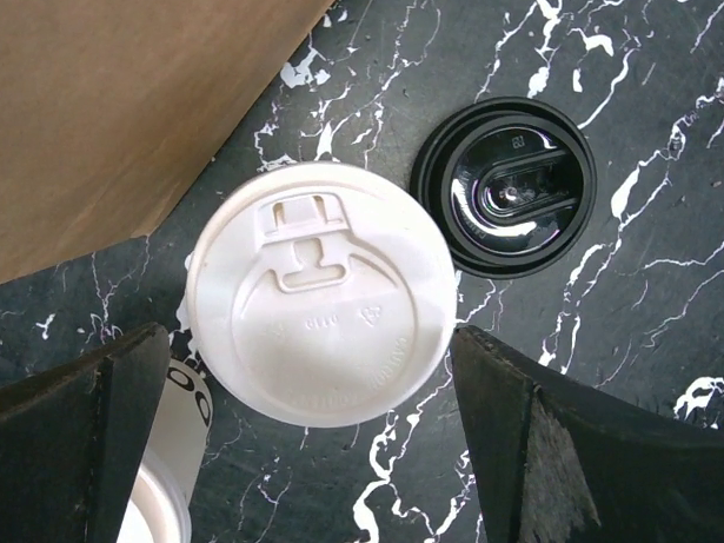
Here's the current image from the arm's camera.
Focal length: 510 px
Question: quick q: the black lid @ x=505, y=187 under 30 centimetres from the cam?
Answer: Yes.

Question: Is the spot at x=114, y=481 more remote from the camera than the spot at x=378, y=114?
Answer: No.

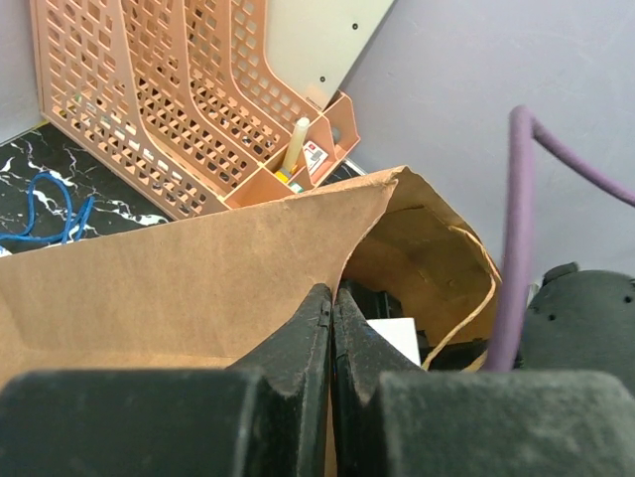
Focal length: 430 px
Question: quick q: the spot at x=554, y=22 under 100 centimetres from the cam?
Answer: Yes.

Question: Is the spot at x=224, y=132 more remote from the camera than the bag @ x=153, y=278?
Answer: Yes.

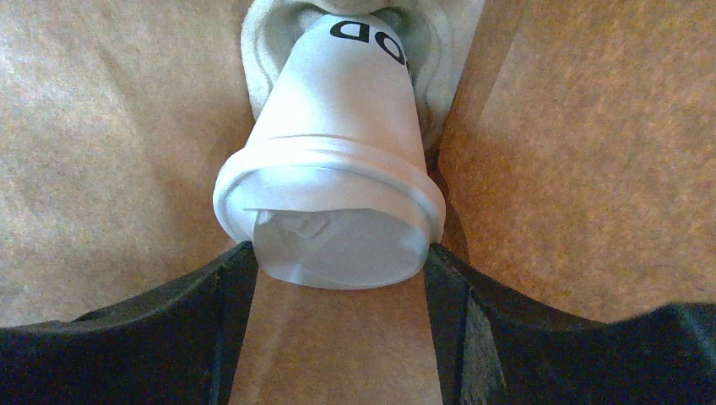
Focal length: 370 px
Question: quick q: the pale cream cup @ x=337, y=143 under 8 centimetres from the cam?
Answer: No.

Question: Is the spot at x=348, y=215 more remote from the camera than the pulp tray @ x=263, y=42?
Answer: No.

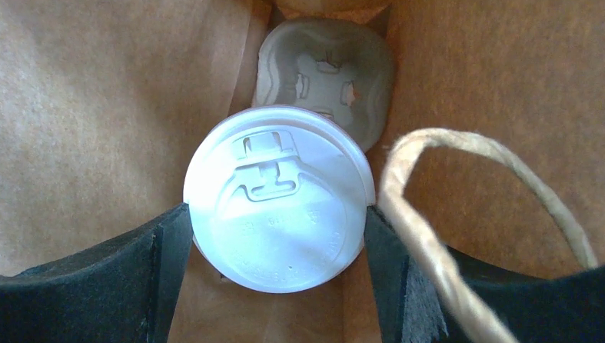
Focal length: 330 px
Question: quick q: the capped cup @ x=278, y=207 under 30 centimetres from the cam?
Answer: Yes.

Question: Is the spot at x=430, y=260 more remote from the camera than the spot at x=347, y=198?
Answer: No.

